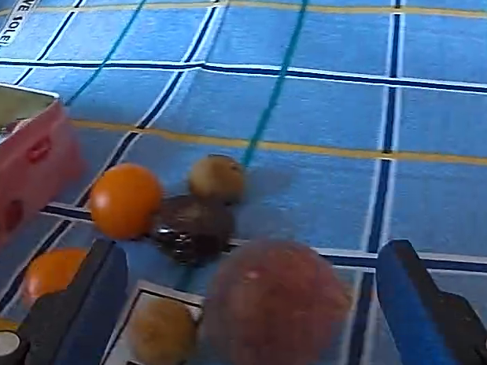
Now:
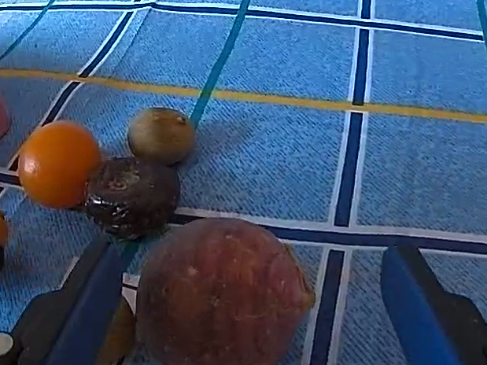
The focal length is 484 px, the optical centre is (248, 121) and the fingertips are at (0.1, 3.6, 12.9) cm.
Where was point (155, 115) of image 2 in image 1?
[209, 161]
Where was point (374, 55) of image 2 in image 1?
[401, 110]
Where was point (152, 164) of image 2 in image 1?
[209, 201]
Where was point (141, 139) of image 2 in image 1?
[198, 181]
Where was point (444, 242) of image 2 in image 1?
[461, 264]
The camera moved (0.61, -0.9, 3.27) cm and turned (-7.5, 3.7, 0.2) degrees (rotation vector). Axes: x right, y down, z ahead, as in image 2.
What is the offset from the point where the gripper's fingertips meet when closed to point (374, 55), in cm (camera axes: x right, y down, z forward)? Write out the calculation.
Match in image 1: (401, 110)
Lens distortion: small
Corrected for the turn = (401, 110) rotated by (7.5, -3.7, -0.2) degrees = (369, 46)
Parallax in y = 46 - 55 = -9 px, too small to triangulate
Depth by eye ≈ 26.2 cm
Right of the camera ≈ 7.0 cm
Down from the camera ≈ -3.7 cm
From the fingertips = (right, down, depth) - fingertips = (7.0, -3.7, 26.2) - (0.1, 3.6, 12.9) = (6.9, -7.3, 13.3) cm
Is that point where the fingertips would close? no
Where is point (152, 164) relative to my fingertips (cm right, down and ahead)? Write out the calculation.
Match in image 1: (209, 201)
Lens distortion: small
Corrected for the turn = (209, 201) rotated by (7.5, -3.7, -0.2) degrees = (178, 137)
Parallax in y = 137 - 164 = -27 px
Pixels from centre = 137 - 121 = 16 px
Depth = (focal length · move down - pixels from centre · move ahead) / parallax = (484 · (-0.9) - 16 · 3.27) / (-27) = (-435.6 - 52.32) / (-27) = -487.92 / (-27) = 18.1 cm
Right of the camera = (x - centre x) · depth / focal length = (152 - 248) · 18.1 / 484 = -3.6 cm
Down from the camera = (y - centre y) · depth / focal length = (164 - 121) · 18.1 / 484 = 1.6 cm
From the fingertips = (right, down, depth) - fingertips = (-3.6, 1.6, 18.1) - (0.1, 3.6, 12.9) = (-3.7, -2.0, 5.2) cm
Is that point where the fingertips would close? no
